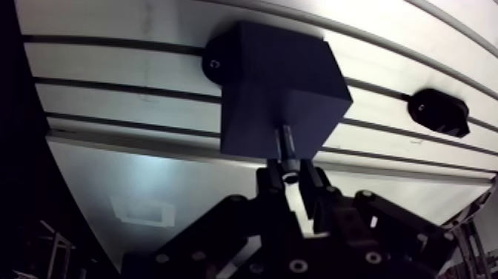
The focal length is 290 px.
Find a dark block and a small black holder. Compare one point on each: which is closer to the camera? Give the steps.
Dark block: pixel (274, 73), depth ≈ 17.0 cm
Small black holder: pixel (439, 111), depth ≈ 25.5 cm
Comparison: 17.0 < 25.5
Answer: dark block
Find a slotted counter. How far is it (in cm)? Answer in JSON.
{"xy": [111, 104], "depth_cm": 26.3}
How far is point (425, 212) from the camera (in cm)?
48.1
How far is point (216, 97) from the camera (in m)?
0.27
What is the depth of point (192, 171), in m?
0.33
